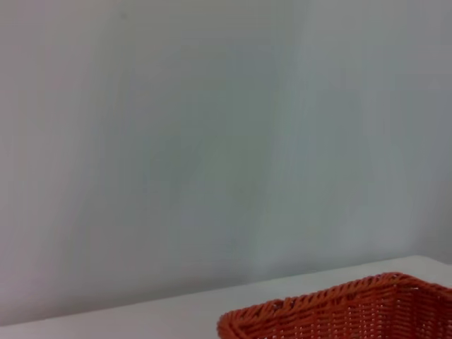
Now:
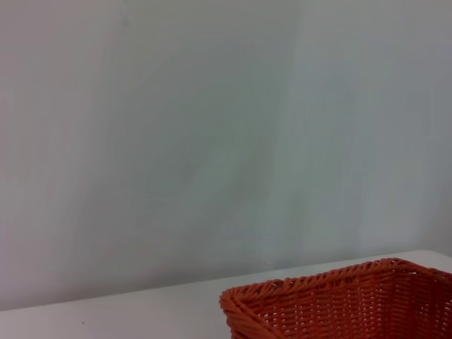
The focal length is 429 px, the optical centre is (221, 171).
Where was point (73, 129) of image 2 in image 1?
[61, 136]
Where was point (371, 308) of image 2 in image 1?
[371, 325]
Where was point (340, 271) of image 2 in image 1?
[341, 288]
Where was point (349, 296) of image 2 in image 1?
[350, 314]
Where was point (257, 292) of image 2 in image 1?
[256, 315]
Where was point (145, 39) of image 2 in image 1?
[139, 42]
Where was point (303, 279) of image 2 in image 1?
[303, 297]
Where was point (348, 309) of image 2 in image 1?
[349, 328]
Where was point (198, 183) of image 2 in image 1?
[193, 192]
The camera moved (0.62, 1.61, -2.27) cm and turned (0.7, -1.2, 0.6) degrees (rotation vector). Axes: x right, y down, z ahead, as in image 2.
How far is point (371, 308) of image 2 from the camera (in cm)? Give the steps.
Match in image 1: (371, 325)
Lens distortion: small
With the camera's turn undone = (371, 325) rotated by (-0.7, 1.2, -0.6) degrees = (384, 331)
Parallax in y = 331 - 308 = 23 px
Pixels from centre = 331 - 171 = 160 px
Depth = (focal length · move down - pixels from centre · move ahead) / parallax = (429 · 1.61 - 160 · (-2.27)) / 23 = (690.69 - (-363.2)) / 23 = 1053.89 / 23 = 45.8 cm
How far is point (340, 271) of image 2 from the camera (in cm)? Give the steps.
Match in image 1: (341, 288)
Lens distortion: small
With the camera's turn undone = (341, 288) rotated by (-0.7, 1.2, -0.6) degrees = (352, 293)
Parallax in y = 293 - 271 = 22 px
Pixels from centre = 293 - 171 = 122 px
Depth = (focal length · move down - pixels from centre · move ahead) / parallax = (429 · 1.61 - 122 · (-2.27)) / 22 = (690.69 - (-276.94)) / 22 = 967.63 / 22 = 44.0 cm
